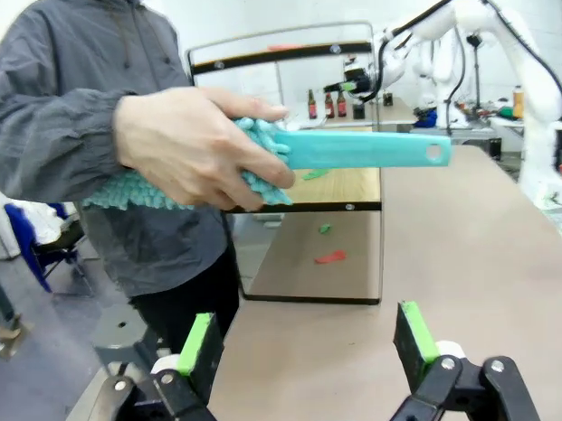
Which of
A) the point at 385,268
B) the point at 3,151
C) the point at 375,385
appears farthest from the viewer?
the point at 385,268

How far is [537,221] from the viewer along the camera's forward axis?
0.543 metres

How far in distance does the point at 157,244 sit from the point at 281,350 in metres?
0.264

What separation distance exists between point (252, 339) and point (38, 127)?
0.356 meters

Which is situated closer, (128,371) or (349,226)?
(349,226)

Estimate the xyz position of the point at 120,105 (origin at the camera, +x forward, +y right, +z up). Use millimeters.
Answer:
(237, -130, 86)

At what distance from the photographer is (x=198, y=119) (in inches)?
8.83

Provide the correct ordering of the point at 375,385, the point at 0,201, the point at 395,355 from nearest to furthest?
the point at 375,385 → the point at 395,355 → the point at 0,201

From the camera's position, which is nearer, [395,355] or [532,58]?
[395,355]

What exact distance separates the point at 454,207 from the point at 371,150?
0.501m

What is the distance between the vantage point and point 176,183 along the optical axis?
0.795ft

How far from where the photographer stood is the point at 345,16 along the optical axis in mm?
3294

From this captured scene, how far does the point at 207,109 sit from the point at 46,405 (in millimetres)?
1771

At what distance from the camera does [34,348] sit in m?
1.468

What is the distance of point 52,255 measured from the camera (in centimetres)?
182.3

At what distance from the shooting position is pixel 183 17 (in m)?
2.528

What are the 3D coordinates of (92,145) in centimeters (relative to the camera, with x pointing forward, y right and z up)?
(23.7, -15.4, 5.4)

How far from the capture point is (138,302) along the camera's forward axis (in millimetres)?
608

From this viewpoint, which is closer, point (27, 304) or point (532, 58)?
point (532, 58)

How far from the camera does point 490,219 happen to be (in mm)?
586

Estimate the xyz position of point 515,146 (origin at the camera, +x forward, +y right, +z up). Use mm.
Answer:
(3454, 3032, 846)

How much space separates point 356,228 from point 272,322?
281mm

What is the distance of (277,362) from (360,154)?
0.879 ft
